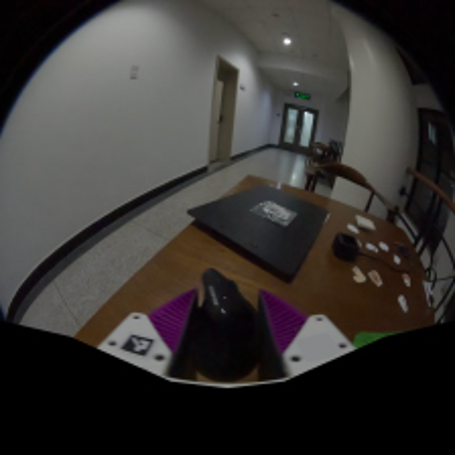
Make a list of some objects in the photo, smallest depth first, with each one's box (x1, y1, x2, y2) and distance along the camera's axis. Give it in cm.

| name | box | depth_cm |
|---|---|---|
| small paper sticker | [353, 266, 366, 282] | 25.3 |
| black laptop | [187, 185, 327, 280] | 32.9 |
| wooden chair | [305, 162, 396, 223] | 101.2 |
| glass double door | [280, 104, 317, 154] | 516.5 |

